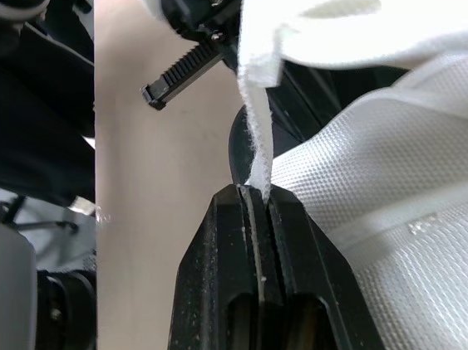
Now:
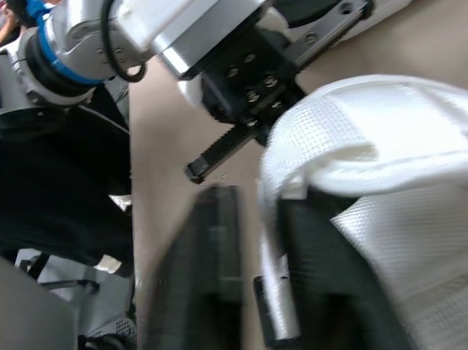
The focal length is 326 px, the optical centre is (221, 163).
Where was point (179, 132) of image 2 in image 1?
[147, 59]
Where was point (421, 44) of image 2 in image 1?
out of view
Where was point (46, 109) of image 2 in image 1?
out of view
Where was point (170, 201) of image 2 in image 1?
[134, 136]
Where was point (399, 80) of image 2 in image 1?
out of view
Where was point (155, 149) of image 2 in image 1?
[120, 79]
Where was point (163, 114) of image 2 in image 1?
[130, 40]
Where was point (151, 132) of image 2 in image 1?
[117, 59]
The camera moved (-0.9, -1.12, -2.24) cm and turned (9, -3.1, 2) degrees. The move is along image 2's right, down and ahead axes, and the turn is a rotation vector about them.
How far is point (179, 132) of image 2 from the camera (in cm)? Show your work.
In image 1: (147, 59)
Lens distortion: small
With the camera's turn undone = (147, 59) rotated by (-9, 3.1, -2) degrees = (165, 116)
Disparity in y = 116 - 132 = -16 px
Pixels from centre = 116 - 163 = -47 px
Depth = (focal length * move down - pixels from centre * move ahead) / disparity = (326 * (-1.12) - (-47) * (-2.24)) / (-16) = (-365.12 - 105.28) / (-16) = -470.4 / (-16) = 29.4 cm
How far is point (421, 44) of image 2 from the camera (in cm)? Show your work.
In image 1: out of view, so can't triangulate
Depth by eye ≈ 18.7 cm
